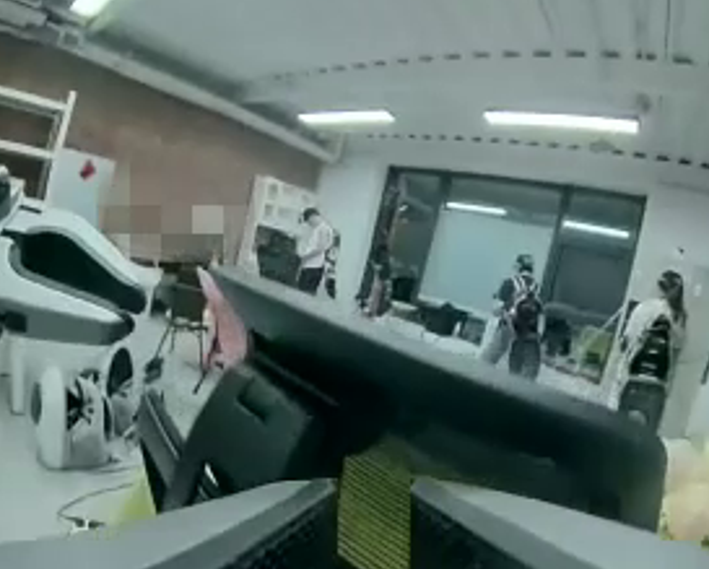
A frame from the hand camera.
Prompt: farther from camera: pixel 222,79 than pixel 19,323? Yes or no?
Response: Yes

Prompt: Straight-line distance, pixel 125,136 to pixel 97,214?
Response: 1.10 metres

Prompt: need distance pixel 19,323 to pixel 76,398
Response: 1.69 metres

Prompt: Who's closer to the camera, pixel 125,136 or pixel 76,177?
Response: Pixel 76,177

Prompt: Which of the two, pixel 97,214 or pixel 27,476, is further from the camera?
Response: Pixel 97,214

